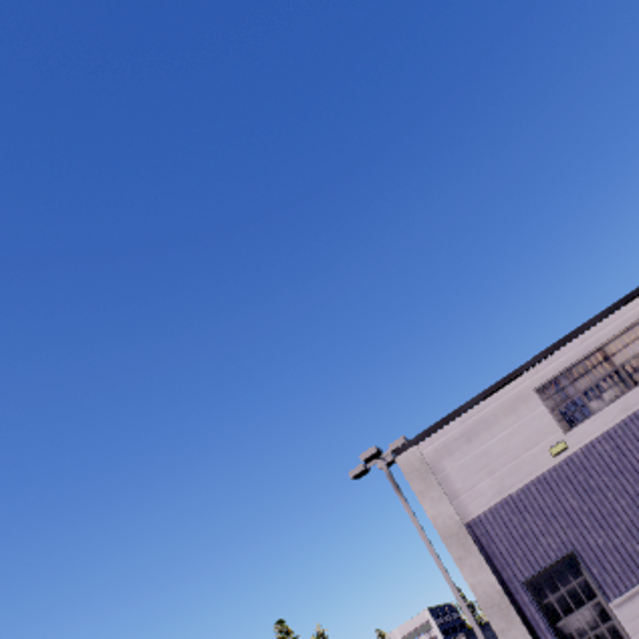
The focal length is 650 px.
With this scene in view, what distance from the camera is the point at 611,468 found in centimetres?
1488

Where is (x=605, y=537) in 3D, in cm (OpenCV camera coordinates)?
(702, 539, 1439)

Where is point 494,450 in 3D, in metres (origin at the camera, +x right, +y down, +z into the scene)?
(4.69, 3.53, 16.32)

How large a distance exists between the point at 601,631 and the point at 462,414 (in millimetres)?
6472

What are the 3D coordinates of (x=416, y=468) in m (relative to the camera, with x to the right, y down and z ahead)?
(2.66, 4.08, 16.87)

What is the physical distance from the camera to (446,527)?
1597cm

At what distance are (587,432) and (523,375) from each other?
2311mm

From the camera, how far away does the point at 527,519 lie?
1534 centimetres

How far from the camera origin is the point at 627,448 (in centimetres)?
1489

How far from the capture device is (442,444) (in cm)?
1700

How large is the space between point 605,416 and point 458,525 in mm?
4752

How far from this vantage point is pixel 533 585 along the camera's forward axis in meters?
14.9

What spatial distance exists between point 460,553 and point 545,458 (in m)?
3.27

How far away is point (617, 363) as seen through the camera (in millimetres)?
15879

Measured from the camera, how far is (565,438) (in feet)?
51.3

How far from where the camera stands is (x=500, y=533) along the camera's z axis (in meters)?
15.5
